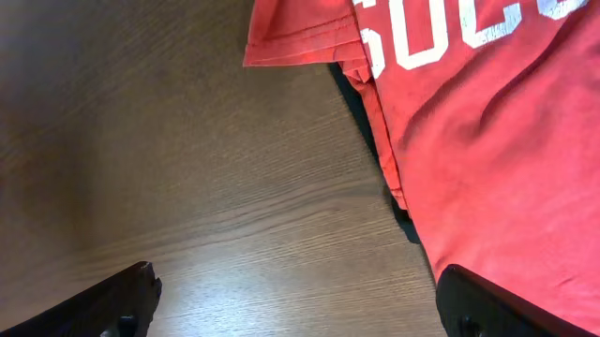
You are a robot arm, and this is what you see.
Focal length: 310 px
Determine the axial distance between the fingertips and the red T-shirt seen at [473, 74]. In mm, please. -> 102 millimeters along the approach axis.
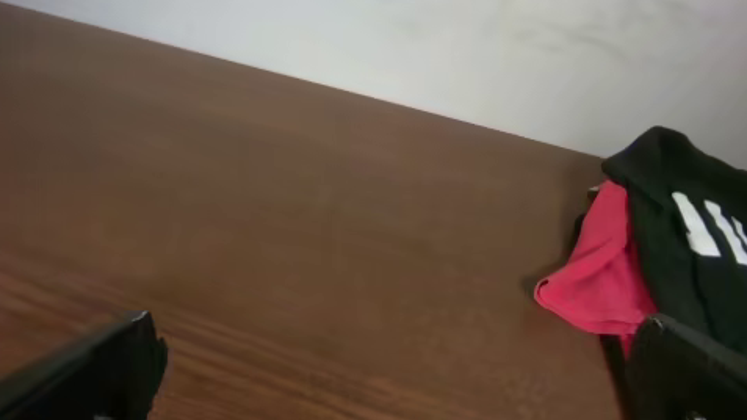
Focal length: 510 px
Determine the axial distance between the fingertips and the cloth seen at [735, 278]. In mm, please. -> 222 millimeters along the approach axis.
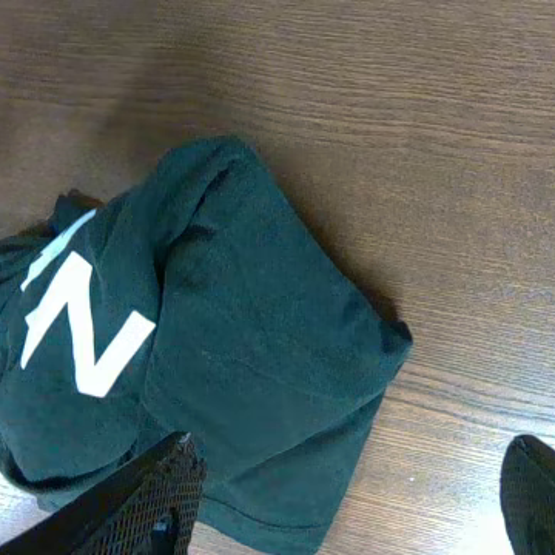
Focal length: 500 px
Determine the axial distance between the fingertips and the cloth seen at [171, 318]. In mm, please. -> 157 millimeters along the approach axis.
